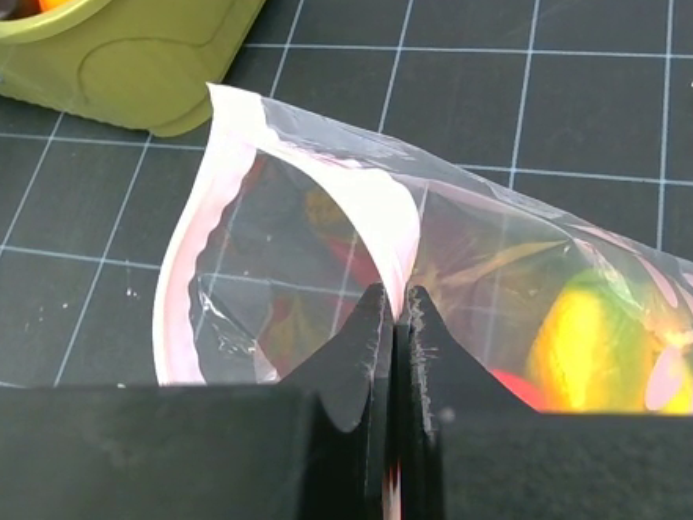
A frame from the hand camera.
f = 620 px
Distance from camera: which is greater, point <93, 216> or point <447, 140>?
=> Point <93, 216>
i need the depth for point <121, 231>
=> Approx. 521 mm
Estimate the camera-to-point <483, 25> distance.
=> Approx. 491 mm
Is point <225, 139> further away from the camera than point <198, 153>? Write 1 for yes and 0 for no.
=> 0
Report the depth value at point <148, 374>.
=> Approx. 470 mm
